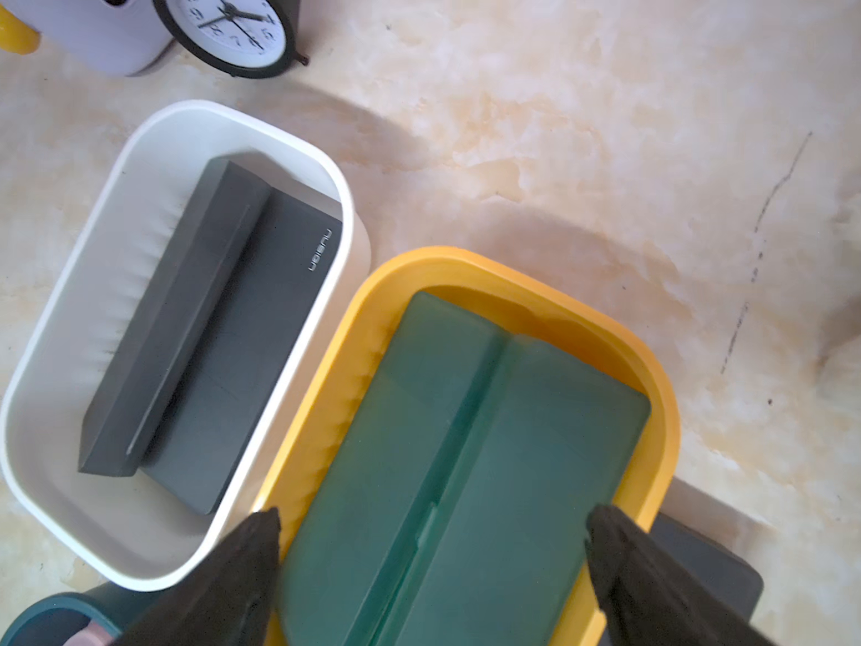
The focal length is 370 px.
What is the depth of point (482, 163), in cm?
25.8
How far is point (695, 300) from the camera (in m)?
0.226
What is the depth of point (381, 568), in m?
0.180
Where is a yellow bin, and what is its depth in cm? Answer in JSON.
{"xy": [475, 283], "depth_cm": 20.0}
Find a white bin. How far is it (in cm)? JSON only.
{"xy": [120, 521], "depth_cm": 23.4}
